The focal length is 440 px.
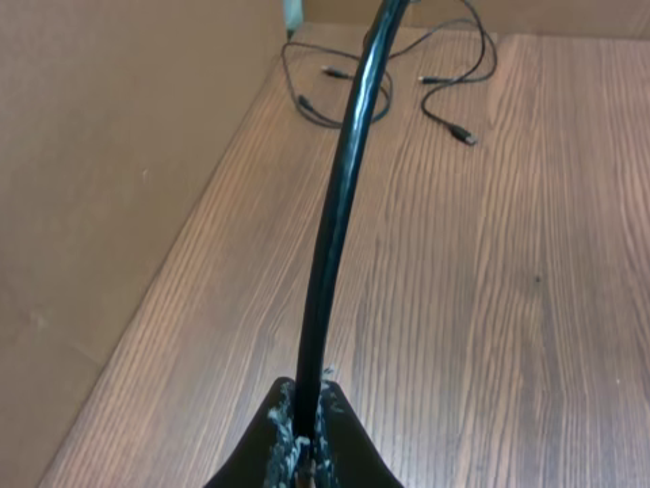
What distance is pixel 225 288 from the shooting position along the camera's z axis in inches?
20.88

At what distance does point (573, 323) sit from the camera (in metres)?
0.469

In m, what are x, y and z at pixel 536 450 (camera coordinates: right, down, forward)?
(0.192, 0.188, 0.401)

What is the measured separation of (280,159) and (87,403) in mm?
401

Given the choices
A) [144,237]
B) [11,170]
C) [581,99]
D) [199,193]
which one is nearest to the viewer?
[11,170]

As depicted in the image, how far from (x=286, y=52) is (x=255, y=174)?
31.6 centimetres

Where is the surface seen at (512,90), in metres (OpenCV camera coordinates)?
(0.297, -0.244, 0.702)

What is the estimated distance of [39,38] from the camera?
34.5cm

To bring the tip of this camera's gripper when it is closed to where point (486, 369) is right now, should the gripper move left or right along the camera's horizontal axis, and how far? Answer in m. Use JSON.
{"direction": "right", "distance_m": 0.167}

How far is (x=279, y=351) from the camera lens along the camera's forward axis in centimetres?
47.7

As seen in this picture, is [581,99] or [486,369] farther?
[581,99]

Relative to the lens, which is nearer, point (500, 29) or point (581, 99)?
point (581, 99)

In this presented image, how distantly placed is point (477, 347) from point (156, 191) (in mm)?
405

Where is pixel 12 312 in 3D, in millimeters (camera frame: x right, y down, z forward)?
(-264, 58, 362)

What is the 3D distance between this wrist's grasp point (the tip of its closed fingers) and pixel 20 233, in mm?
365

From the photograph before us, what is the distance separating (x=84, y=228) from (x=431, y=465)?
1.307 ft

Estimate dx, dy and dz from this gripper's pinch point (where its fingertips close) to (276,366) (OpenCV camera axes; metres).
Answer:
(-0.048, 0.097, 0.373)

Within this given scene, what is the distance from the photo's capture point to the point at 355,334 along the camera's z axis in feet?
1.582

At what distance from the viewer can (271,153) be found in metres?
0.662

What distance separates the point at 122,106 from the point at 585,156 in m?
0.588

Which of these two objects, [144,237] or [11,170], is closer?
[11,170]

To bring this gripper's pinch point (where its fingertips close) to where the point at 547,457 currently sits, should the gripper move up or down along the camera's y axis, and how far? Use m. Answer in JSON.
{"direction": "down", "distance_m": 0.158}

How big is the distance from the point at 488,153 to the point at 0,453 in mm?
649

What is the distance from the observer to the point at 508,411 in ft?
1.388

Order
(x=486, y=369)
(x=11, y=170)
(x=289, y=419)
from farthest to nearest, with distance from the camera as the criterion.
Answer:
(x=486, y=369) > (x=11, y=170) > (x=289, y=419)

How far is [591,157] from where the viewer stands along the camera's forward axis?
60.5cm

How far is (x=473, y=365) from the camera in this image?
45.1 cm
